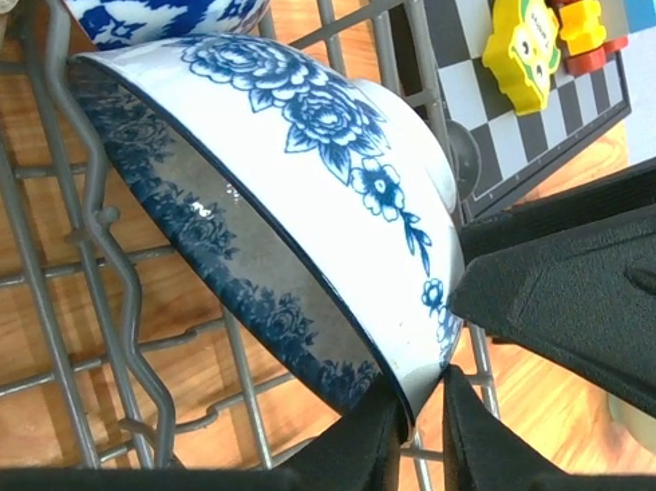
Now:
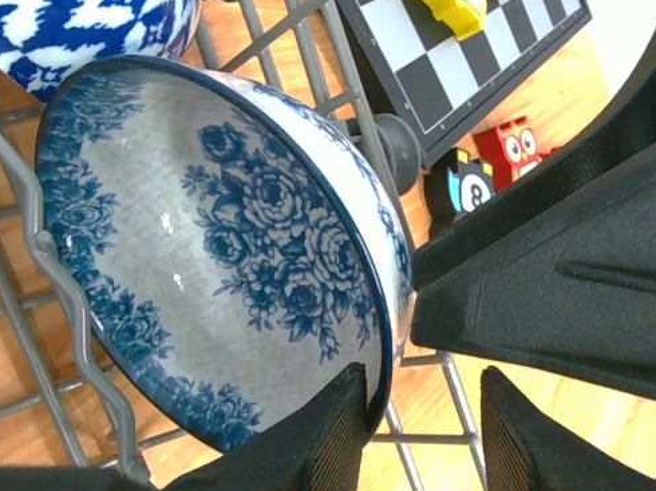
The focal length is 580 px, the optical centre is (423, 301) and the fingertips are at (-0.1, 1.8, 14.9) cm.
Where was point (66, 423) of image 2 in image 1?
[79, 408]
